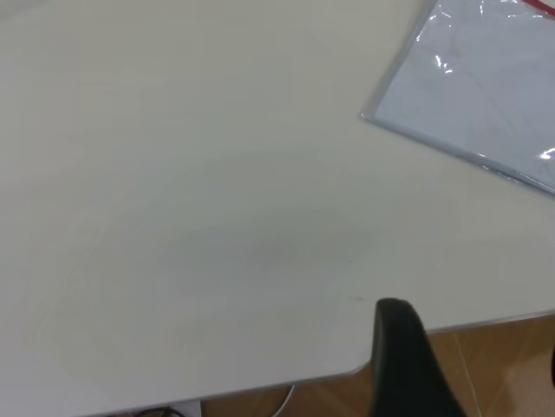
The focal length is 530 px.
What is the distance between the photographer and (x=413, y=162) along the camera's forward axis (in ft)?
1.77

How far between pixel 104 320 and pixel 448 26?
482 mm

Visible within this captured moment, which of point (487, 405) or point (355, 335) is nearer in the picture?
point (355, 335)

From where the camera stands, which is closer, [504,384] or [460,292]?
[460,292]

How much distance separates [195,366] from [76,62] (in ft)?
1.20

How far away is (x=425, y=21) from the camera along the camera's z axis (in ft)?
2.01

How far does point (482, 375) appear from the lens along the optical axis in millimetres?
1197

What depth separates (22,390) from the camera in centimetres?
45.0

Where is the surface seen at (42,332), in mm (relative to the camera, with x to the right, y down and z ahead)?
(-211, 103, 472)

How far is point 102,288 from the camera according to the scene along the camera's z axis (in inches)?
19.21

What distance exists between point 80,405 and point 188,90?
329 mm

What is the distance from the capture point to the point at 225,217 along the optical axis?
0.52 metres

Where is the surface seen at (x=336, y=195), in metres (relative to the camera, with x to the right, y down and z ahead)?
(0.052, -0.020, 0.525)

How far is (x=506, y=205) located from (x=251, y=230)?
0.25m

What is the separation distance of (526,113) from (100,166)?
444mm

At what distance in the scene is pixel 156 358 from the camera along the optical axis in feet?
1.51

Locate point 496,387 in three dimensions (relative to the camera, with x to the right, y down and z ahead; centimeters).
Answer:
(47.0, 38.2, 118.5)

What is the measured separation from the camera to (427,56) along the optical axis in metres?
0.59

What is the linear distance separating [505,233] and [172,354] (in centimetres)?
32.5

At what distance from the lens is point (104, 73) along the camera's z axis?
1.939ft

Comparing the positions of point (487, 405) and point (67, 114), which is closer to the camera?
point (67, 114)
